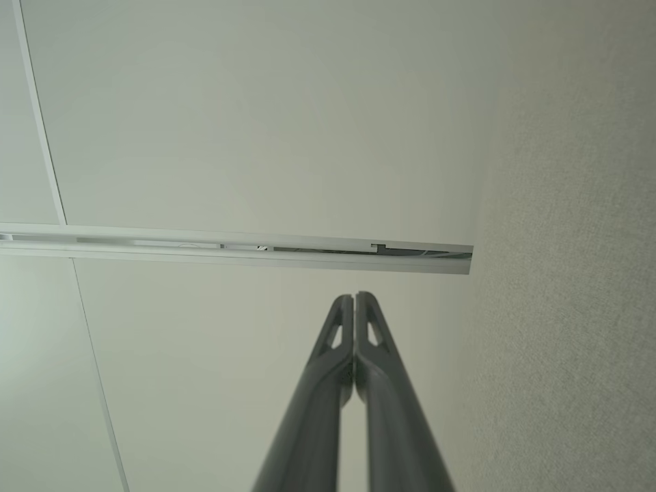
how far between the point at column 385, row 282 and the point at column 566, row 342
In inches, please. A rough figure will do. My estimate is 21 inches.
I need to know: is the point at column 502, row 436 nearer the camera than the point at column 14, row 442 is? yes
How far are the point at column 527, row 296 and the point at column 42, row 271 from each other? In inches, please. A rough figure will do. About 37 inches, straight-line.
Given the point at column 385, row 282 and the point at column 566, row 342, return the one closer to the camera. The point at column 566, row 342 is closer.
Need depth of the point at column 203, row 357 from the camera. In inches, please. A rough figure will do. I'd estimate 33 inches.
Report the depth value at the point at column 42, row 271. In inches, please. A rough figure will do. The camera is 30 inches from the point at column 42, row 271.
